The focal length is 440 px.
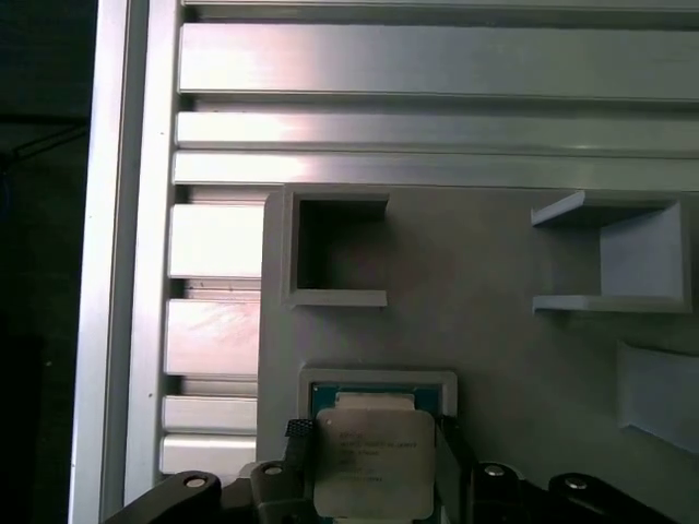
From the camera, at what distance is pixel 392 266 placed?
174mm

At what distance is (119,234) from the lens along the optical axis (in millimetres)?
183

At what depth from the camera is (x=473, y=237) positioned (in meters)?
0.174

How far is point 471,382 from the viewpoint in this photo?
0.169 metres

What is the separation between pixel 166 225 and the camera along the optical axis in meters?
0.183

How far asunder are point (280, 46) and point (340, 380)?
0.142m

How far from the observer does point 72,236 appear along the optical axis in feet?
3.396

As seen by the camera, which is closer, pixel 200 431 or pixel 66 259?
pixel 200 431

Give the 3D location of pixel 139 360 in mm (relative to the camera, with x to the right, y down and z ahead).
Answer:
(-86, 39, 179)

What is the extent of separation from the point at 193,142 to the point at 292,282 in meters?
0.091

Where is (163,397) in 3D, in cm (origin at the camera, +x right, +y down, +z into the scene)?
(-7.6, 5.5, 17.9)

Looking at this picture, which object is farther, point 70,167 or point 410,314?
point 70,167

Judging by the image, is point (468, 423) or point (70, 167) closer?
point (468, 423)

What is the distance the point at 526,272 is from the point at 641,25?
12.2cm

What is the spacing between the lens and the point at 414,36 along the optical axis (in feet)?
0.609

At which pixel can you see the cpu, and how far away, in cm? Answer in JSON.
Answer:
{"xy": [371, 460], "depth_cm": 15.1}

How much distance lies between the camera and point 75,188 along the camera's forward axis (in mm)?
1045

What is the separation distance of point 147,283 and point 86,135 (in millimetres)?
1086
